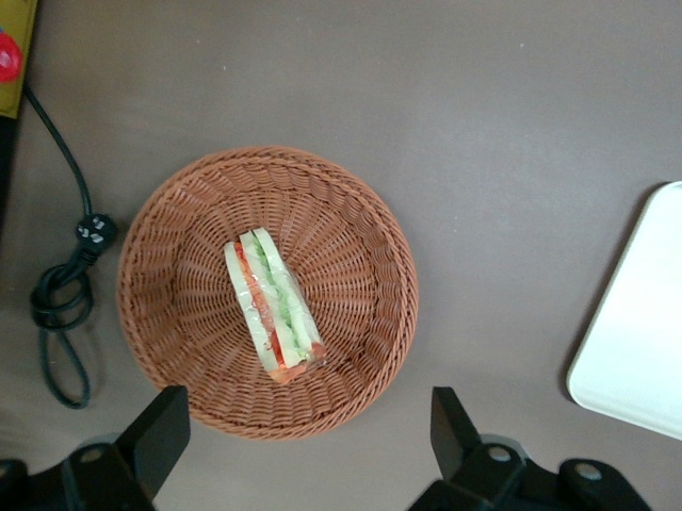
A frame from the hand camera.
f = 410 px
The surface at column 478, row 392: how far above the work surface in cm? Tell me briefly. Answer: It's 0.0 centimetres up.
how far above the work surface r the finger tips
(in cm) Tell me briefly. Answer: I'd estimate 29.1 centimetres.
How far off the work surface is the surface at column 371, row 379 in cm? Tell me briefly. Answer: It's 5.2 centimetres up.
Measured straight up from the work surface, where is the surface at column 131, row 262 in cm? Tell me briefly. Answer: It's 5.6 centimetres up.
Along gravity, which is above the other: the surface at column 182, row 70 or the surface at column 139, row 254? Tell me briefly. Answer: It's the surface at column 139, row 254.
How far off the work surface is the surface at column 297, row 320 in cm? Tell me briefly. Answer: Its height is 10.1 centimetres.
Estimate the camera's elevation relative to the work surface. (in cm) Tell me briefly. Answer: It's 44.4 centimetres up.
